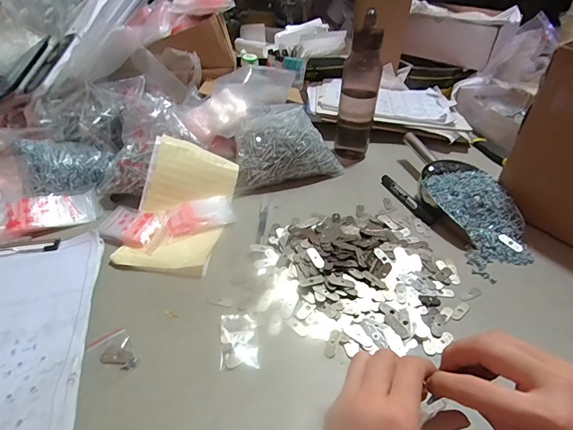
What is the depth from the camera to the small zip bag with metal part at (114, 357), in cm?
37.2
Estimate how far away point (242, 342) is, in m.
0.389
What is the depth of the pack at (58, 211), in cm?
53.0
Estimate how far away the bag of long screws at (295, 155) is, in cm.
64.4
